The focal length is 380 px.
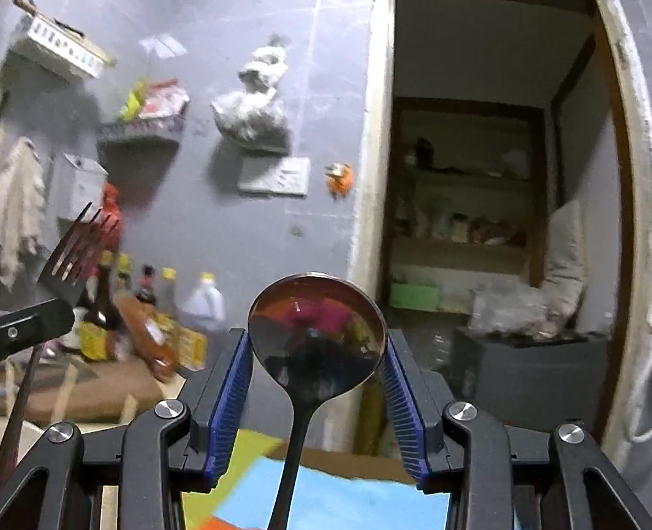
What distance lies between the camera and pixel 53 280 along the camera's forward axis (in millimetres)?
156

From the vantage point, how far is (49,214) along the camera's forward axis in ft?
2.566

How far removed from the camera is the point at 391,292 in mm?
1945

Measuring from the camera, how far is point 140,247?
964 mm

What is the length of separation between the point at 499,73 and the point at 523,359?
1469 millimetres

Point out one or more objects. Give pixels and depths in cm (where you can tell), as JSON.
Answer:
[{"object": "fork", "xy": [78, 253]}, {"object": "dark metal spoon", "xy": [315, 333], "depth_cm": 10.7}, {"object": "doorway", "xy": [485, 198], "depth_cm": 198.7}, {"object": "colourful mat", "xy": [345, 522], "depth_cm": 36.0}]

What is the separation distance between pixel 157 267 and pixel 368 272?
0.558 m

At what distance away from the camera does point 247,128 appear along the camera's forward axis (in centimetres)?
80.8

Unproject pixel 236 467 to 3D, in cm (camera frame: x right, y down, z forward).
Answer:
(-11.8, 27.8, 45.3)

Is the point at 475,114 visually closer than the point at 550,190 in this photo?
No

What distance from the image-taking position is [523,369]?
3.408 feet

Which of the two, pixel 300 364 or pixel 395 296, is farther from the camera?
pixel 395 296

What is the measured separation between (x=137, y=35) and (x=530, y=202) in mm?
2041

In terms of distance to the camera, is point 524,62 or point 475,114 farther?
point 475,114

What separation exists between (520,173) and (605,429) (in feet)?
5.174

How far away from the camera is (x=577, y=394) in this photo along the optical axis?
3.280ft

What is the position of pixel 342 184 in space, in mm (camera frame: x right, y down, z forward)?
(36, -176, 818)

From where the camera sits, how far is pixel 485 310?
1.238m
